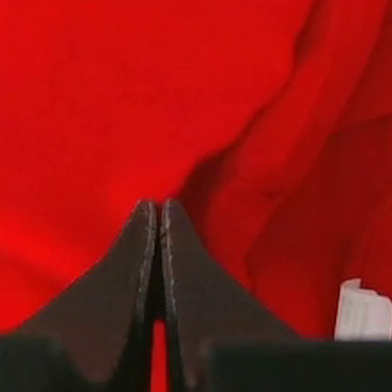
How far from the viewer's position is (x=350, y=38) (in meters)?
0.220

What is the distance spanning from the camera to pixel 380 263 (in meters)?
0.227

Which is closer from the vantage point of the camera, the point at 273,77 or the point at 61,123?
the point at 273,77

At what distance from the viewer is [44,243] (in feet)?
0.795

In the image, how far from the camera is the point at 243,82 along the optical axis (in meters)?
0.236

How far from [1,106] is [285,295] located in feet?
0.411

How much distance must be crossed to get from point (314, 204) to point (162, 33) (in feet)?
0.261

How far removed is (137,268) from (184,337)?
25 millimetres

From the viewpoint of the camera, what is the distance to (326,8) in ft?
0.742

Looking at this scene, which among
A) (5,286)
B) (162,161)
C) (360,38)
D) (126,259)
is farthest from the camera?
(5,286)

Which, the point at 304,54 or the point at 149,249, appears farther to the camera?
the point at 304,54

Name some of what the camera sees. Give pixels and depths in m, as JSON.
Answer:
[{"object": "white neck label", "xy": [364, 309], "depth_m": 0.226}]

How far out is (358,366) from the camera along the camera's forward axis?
0.034m

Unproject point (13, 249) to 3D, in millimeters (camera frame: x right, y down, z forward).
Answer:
(-64, 18, 246)

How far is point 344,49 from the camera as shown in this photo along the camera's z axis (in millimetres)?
221

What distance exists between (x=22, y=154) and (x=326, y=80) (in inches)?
4.40

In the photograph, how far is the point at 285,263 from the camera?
23.4 centimetres

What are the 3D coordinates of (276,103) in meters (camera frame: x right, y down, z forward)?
(0.026, -0.031, 0.232)
